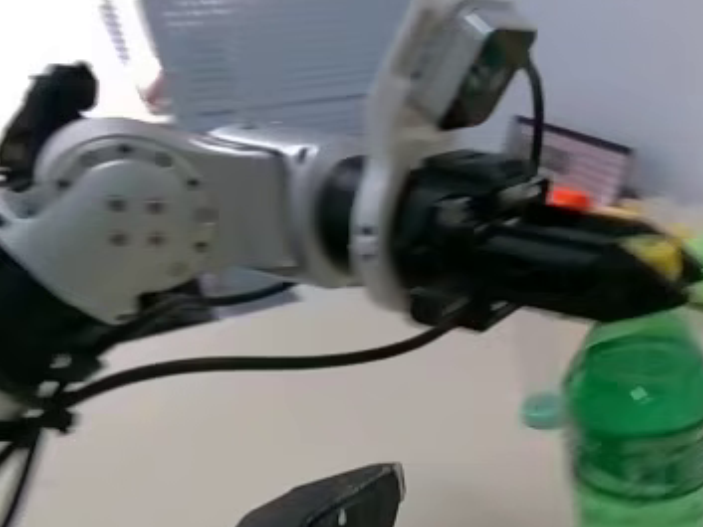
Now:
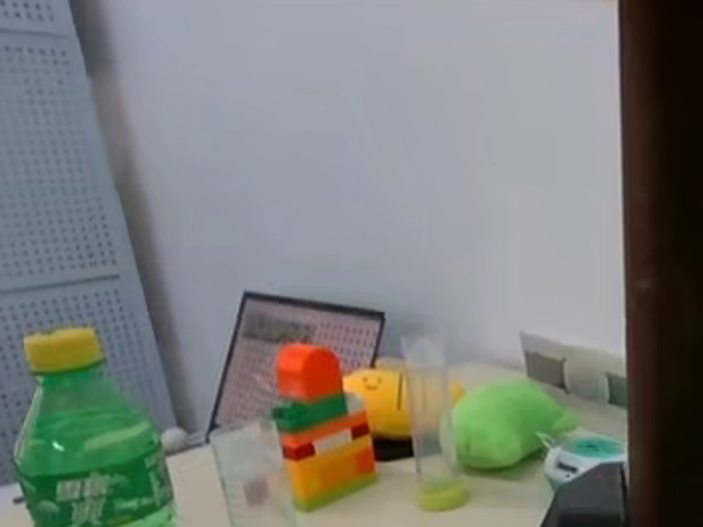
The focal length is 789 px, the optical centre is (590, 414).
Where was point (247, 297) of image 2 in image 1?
[517, 120]
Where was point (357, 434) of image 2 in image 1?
hidden
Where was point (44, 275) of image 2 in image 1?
[357, 86]
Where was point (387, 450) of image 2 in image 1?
hidden
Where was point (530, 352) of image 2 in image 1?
out of view
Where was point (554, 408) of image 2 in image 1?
out of view
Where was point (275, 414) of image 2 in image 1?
hidden
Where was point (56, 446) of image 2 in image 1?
hidden
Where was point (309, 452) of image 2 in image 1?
hidden
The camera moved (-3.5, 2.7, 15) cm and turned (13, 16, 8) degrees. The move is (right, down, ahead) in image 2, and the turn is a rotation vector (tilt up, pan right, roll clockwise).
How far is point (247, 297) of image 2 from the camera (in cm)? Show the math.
Same point in image 1: (517, 120)
Lens distortion: small
Without the rotation = (517, 120) rotated by (-13, -16, -8) degrees = (264, 326)
Parallax in y = 326 - 297 = 29 px
Pixels from centre = 326 - 414 = -88 px
Depth = (focal length * move down - pixels from centre * move ahead) / parallax = (789 * 2.7 - (-88) * 15) / 29 = (2130.3 - (-1320)) / 29 = 3450.3 / 29 = 119.0 cm
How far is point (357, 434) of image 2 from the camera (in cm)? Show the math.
Same point in image 1: hidden, so can't triangulate
Depth ~ 59.5 cm
